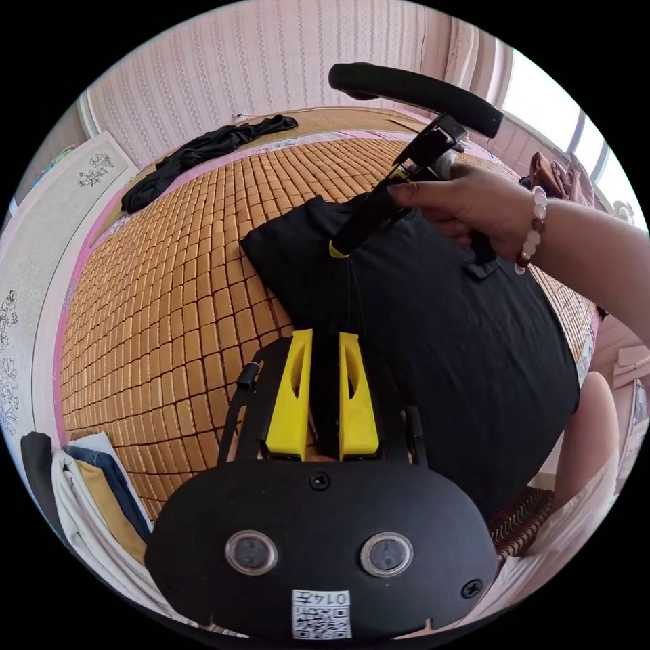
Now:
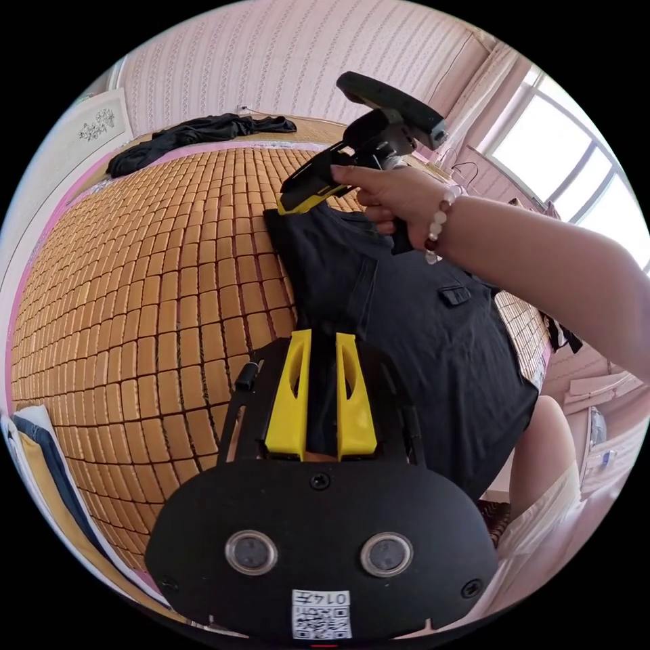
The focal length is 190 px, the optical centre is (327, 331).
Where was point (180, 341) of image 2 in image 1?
[224, 360]
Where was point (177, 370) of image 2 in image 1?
[224, 386]
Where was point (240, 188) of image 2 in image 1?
[253, 200]
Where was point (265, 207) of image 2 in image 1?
[282, 213]
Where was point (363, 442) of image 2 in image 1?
on the gripper
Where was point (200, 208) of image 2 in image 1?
[220, 228]
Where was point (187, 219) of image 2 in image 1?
[210, 241]
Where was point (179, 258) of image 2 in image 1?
[210, 283]
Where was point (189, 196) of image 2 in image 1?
[208, 218]
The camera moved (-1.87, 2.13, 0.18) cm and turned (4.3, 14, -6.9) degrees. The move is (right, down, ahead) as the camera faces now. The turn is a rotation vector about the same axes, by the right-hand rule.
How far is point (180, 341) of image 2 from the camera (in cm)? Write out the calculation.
Match in image 1: (224, 360)
Lens distortion: too large to triangulate
Depth ≈ 17.9 cm
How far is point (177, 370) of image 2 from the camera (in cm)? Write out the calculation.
Match in image 1: (224, 386)
Lens distortion: too large to triangulate
Depth ≈ 16.7 cm
